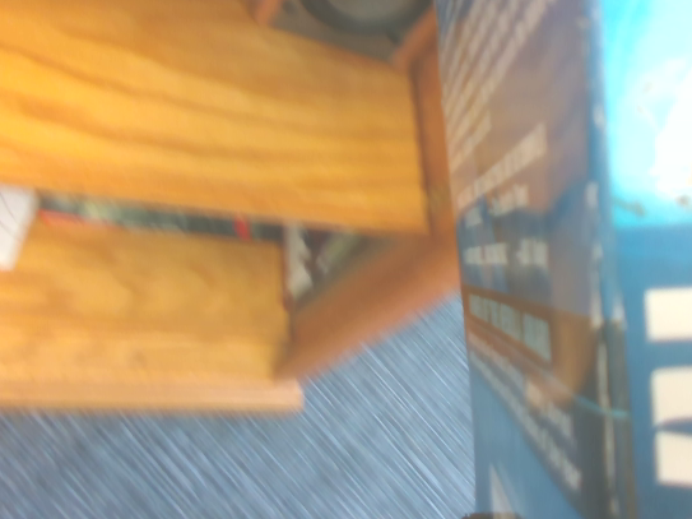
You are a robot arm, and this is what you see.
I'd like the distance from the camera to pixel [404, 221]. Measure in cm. 66.1
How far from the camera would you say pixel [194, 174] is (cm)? 59.0
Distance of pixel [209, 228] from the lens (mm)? 1004
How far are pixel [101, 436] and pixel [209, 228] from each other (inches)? 11.7
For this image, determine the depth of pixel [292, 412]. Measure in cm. 106.0
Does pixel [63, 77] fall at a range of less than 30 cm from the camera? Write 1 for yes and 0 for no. 0
